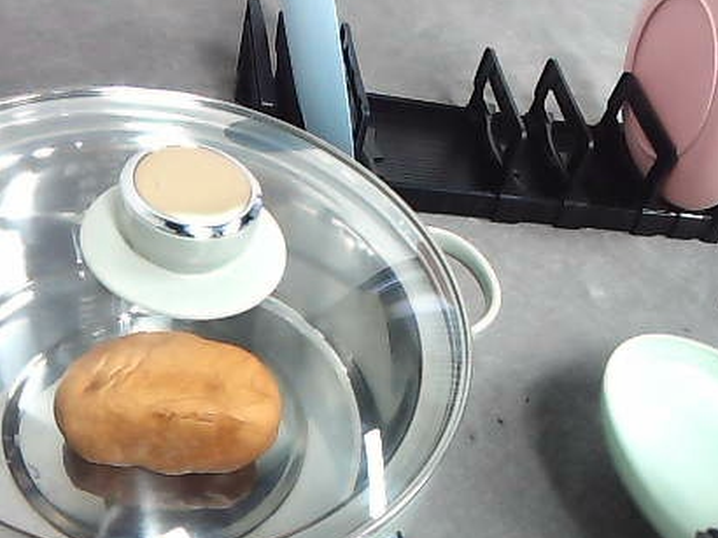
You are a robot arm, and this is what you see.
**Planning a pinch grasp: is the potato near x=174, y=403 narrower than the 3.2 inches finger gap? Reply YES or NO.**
YES

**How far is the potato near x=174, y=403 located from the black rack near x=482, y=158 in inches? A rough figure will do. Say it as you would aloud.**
Fifteen inches

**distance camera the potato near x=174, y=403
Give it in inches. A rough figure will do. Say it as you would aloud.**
Thirteen inches

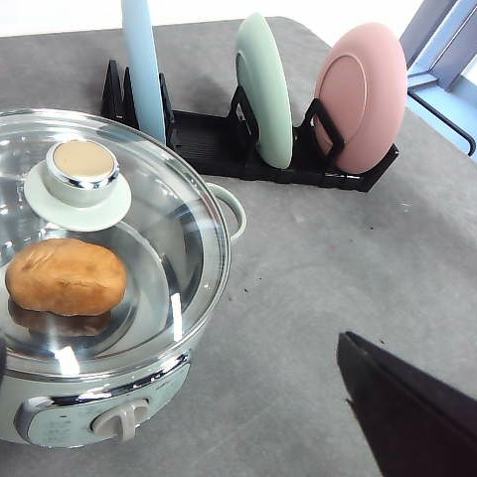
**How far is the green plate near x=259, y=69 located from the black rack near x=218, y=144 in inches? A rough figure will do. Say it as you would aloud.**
Six inches

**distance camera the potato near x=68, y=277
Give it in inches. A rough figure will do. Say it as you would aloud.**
Fourteen inches

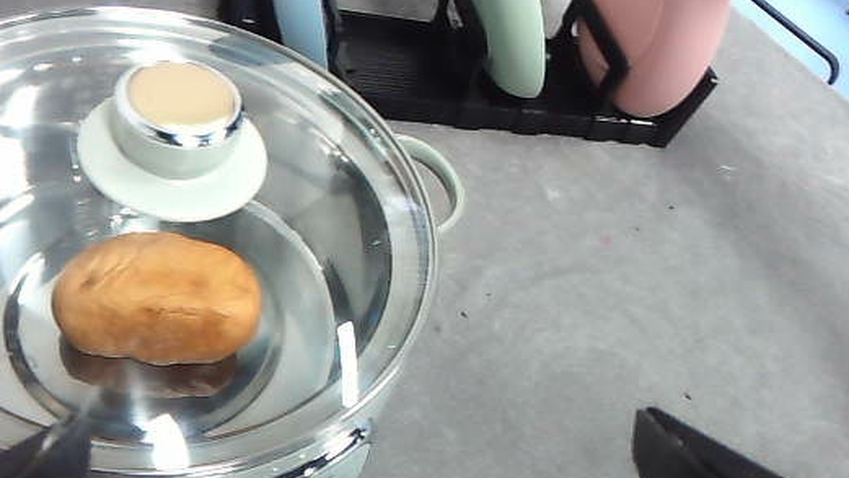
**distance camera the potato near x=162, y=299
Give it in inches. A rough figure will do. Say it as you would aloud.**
Thirteen inches

